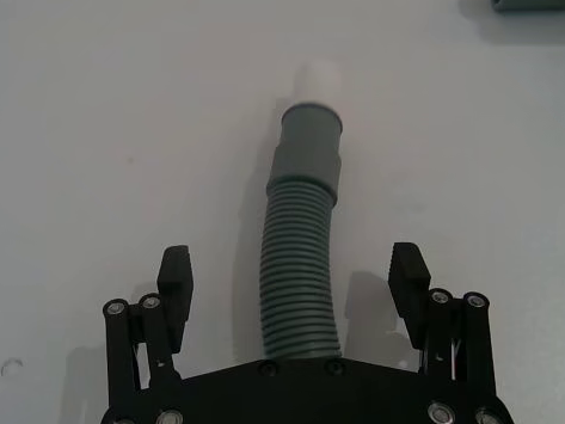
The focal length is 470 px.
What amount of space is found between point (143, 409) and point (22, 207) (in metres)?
0.175

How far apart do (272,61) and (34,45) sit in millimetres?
160

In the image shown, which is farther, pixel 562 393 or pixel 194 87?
pixel 194 87

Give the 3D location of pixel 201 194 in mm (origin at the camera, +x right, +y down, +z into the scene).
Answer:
(-40, -9, 232)

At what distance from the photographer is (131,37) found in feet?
0.977

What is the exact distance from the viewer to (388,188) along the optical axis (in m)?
0.224

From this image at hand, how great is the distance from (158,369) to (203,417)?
0.030 metres

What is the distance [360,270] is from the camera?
0.670 ft

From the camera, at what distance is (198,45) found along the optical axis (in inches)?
11.37

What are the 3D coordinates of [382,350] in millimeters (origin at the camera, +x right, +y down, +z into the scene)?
(39, 55, 186)

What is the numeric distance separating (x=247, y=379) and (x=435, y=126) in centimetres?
17.5

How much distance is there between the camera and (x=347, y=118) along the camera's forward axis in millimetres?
247

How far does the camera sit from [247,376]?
0.369 feet

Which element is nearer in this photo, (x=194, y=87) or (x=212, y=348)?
(x=212, y=348)

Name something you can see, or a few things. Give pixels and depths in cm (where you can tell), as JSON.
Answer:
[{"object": "corrugated hose", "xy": [300, 300]}, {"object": "pipe", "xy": [298, 217], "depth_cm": 17.6}]

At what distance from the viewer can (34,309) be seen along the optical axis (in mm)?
210

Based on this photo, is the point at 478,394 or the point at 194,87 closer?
the point at 478,394

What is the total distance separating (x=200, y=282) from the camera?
0.209 meters
